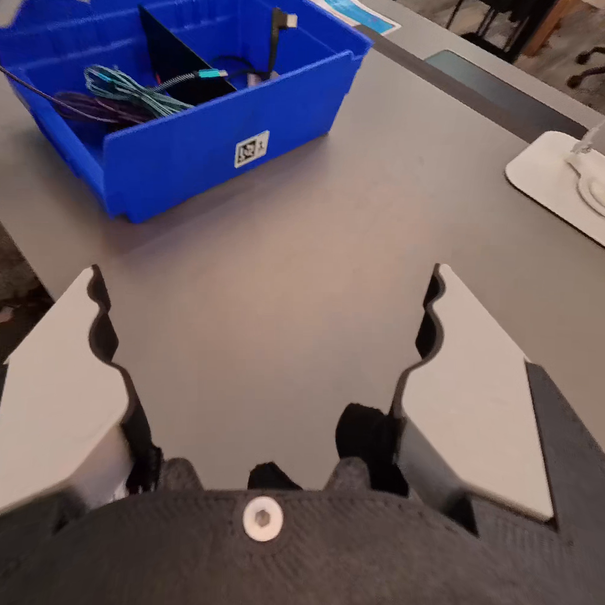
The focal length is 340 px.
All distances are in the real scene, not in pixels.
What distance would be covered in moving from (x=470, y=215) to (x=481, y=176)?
0.245 ft

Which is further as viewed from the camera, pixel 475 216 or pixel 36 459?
pixel 475 216

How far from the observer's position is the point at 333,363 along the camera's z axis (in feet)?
0.91

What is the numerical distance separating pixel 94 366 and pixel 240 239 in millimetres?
250

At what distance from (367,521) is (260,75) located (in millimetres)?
503

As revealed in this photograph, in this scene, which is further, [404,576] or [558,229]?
[558,229]

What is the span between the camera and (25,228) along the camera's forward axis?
0.27 m

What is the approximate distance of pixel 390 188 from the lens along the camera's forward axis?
0.39m

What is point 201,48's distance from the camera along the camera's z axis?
0.40 meters

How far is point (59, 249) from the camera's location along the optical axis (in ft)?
0.88

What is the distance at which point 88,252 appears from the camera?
273 mm

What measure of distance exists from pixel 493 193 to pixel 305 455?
369mm

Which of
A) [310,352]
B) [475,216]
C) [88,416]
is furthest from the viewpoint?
[475,216]

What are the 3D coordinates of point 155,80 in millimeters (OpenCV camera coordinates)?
(-183, -275, 384)

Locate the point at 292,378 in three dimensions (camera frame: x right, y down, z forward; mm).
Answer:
(-10, 58, 263)

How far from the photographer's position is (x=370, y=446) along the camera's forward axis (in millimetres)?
245

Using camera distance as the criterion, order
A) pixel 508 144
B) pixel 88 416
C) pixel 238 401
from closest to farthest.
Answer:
pixel 88 416, pixel 238 401, pixel 508 144

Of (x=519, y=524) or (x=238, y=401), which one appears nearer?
(x=519, y=524)

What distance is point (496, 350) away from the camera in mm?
91

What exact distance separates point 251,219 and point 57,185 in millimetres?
190

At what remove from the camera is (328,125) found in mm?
396

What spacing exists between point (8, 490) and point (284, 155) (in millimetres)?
385

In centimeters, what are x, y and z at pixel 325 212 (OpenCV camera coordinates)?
(2.2, -9.4, 35.1)
